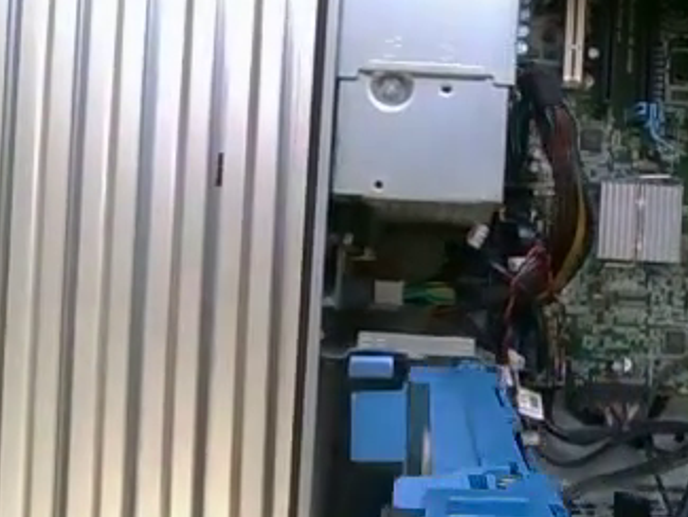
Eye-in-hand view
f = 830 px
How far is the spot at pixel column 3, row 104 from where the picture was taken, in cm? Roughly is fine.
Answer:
approx. 50 centimetres
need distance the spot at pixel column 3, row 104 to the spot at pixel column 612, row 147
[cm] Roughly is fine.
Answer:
approx. 35 centimetres
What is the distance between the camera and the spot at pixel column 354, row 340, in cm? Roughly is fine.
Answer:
approx. 33 centimetres
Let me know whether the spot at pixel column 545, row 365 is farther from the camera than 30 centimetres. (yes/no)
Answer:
yes
